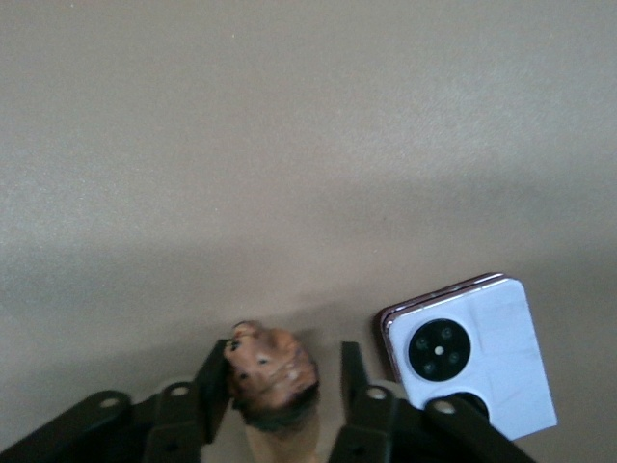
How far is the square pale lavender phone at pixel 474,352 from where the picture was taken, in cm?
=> Around 18.5 cm.
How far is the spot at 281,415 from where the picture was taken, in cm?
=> Around 13.4 cm.
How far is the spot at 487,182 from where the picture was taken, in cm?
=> Around 19.1 cm.
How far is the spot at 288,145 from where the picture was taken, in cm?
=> Around 18.2 cm.
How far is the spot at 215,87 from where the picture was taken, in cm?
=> Around 17.7 cm.
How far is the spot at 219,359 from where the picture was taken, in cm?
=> Around 14.3 cm.
